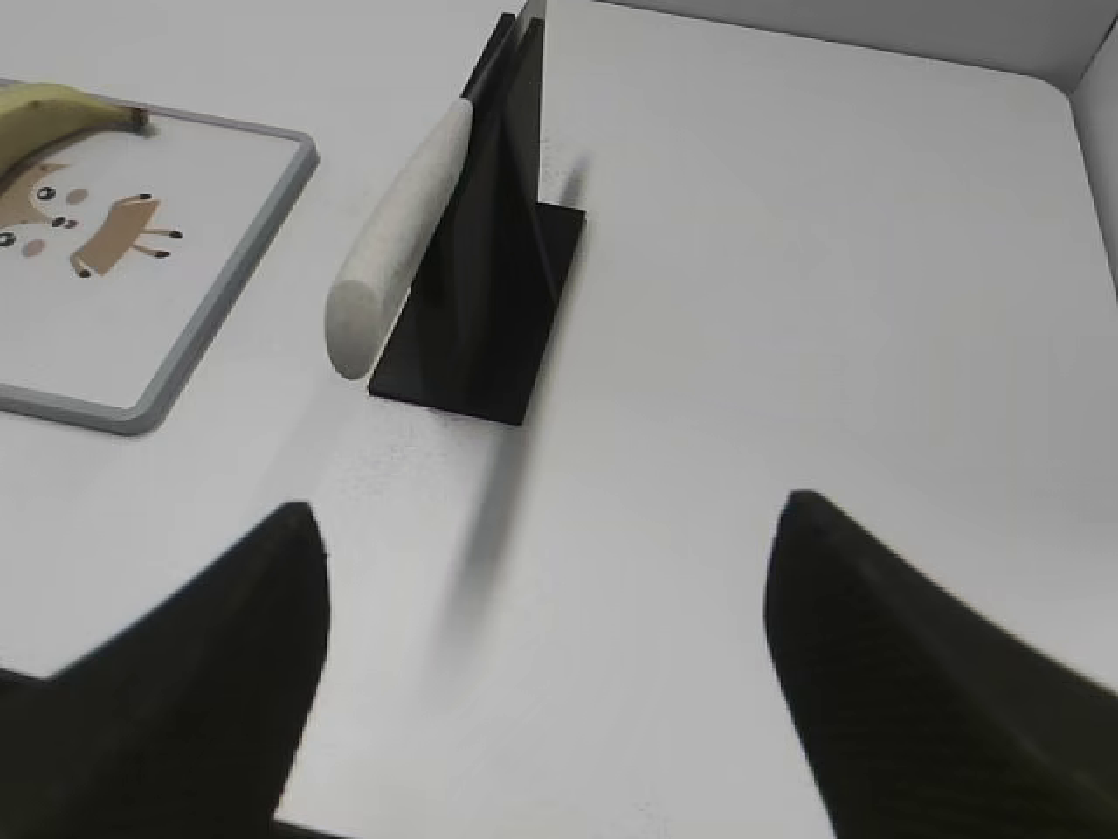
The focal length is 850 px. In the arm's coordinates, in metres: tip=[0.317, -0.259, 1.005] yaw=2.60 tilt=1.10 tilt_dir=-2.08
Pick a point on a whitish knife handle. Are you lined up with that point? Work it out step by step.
Whitish knife handle: pixel (367, 298)
Going straight down, the gripper lands: below the picture
Error right in the picture: about -0.059 m
Error up in the picture: about 0.134 m
Picture right, in the arm's axes = (cos(yaw), sin(yaw)) = (cos(2.60), sin(2.60)) = (-0.857, 0.516)
Picture up, in the arm's axes = (-sin(yaw), cos(yaw)) = (-0.516, -0.857)
Move = error right * picture right + error up * picture up = -0.059 * (-0.857, 0.516) + 0.134 * (-0.516, -0.857) = (-0.019, -0.145) m
New position = tip + move = (0.317, -0.259) + (-0.019, -0.145) = (0.298, -0.404) m
Distance to move = sqrt((-0.019)^2 + (-0.145)^2) = 0.146 m
Lined up (within 0.02 m)? 0.146 >= 0.02, so no
